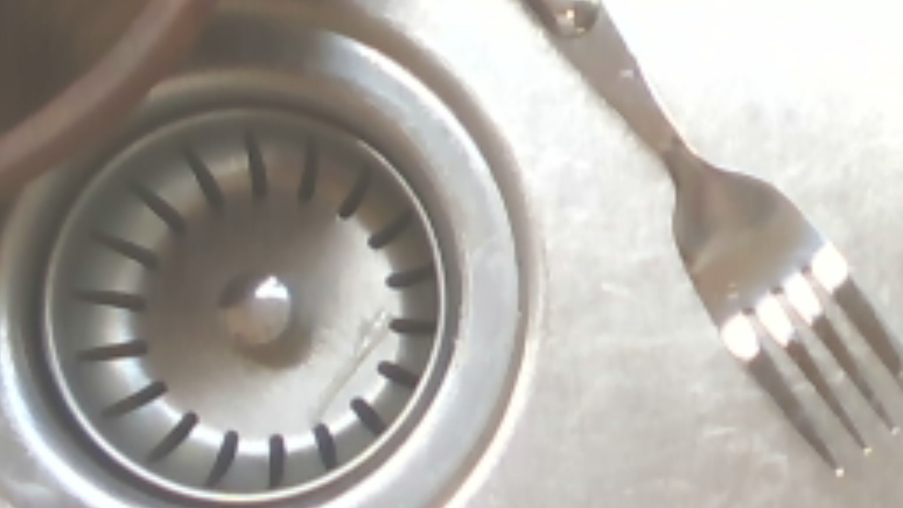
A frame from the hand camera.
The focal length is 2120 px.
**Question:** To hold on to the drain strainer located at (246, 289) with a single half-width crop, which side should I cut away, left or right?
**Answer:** right

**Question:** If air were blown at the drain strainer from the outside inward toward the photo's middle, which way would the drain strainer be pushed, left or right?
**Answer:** right

